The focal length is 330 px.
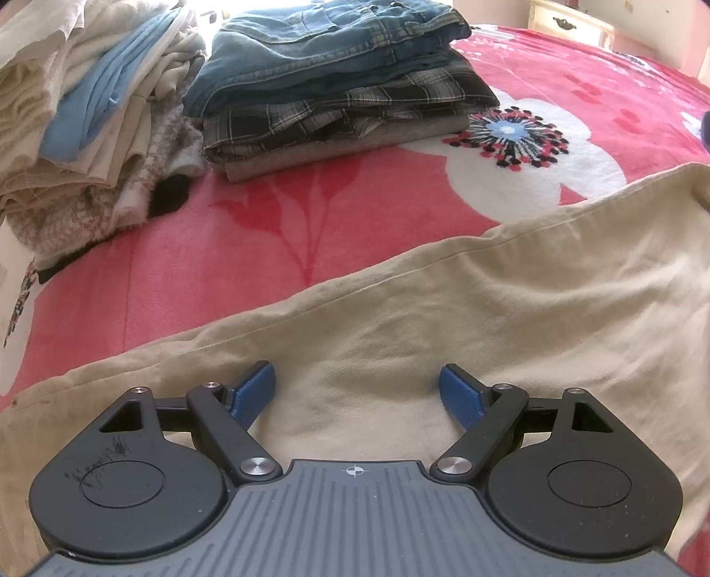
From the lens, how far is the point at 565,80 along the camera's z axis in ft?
1.166

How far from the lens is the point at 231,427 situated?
0.075 m

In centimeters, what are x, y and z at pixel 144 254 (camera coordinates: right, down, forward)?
(-16.0, -3.0, 21.5)

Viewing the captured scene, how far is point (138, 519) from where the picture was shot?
3.9 centimetres

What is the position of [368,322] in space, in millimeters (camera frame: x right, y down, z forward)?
(5, 13, 149)

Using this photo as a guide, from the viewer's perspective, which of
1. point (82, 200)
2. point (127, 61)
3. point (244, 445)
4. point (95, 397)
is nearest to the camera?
point (244, 445)

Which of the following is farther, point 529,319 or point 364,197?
point 364,197

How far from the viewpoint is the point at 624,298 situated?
0.144m

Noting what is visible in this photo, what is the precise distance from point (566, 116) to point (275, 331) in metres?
0.375

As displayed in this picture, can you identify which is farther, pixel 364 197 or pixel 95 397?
pixel 364 197

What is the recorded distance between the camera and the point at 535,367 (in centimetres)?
13.4

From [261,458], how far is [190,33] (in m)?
0.400

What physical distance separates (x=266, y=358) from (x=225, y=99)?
0.191 meters

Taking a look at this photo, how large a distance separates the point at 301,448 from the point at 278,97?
0.235 m

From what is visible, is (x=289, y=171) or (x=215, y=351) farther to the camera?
(x=289, y=171)

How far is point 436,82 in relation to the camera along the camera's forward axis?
227 millimetres

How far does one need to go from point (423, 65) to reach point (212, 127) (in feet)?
0.587

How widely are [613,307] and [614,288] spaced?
0.014 metres

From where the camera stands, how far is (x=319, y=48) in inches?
8.24

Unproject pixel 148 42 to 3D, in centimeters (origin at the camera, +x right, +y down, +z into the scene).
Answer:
(-18.2, -22.1, 18.6)

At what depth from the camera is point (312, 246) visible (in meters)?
0.200

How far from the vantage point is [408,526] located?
46 mm

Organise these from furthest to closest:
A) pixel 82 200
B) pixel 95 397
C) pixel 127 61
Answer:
pixel 82 200, pixel 127 61, pixel 95 397
